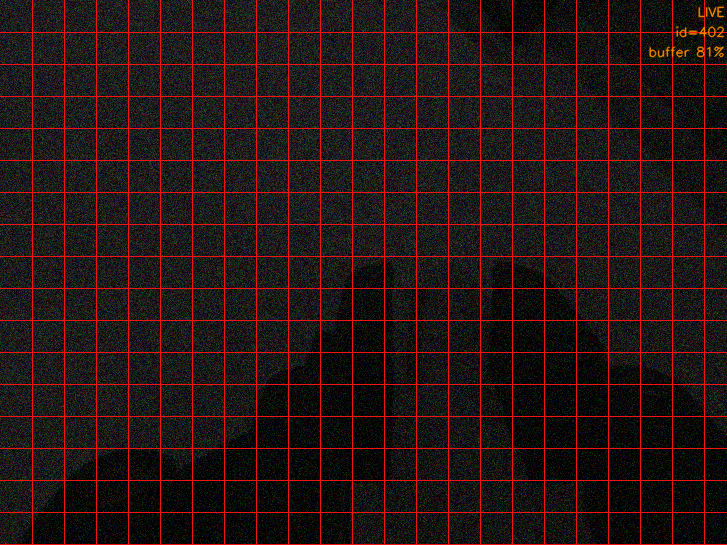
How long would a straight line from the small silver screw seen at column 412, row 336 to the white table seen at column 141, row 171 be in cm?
Around 8.4 cm, point to point.
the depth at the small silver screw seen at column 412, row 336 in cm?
12.0 cm from the camera.
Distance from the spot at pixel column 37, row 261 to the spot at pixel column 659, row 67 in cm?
Somewhere around 16.3 cm.
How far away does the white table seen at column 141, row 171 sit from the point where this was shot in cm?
13.7 cm or so.
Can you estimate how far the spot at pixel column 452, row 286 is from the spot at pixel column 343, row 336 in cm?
Best guess: 5.2 cm.
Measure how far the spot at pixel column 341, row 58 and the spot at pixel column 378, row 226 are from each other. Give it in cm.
4.7 cm or so.
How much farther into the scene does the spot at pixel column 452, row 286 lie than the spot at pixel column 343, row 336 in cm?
The spot at pixel column 452, row 286 is farther by 4.6 cm.
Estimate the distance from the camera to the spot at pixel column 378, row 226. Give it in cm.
Close to 12.6 cm.
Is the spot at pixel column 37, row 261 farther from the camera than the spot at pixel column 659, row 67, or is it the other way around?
The spot at pixel column 37, row 261 sits farther back.
